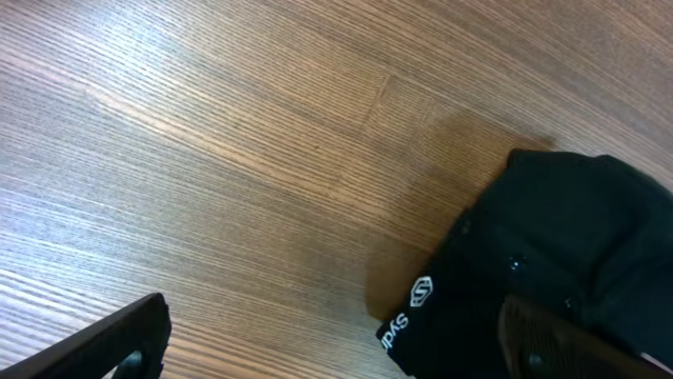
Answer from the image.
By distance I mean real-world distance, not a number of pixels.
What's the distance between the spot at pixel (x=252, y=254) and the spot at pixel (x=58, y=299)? 13.3 centimeters
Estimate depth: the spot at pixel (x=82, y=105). 20.4 centimeters
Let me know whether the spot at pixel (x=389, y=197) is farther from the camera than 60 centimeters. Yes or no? no
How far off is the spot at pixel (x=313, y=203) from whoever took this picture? 24.1 centimeters
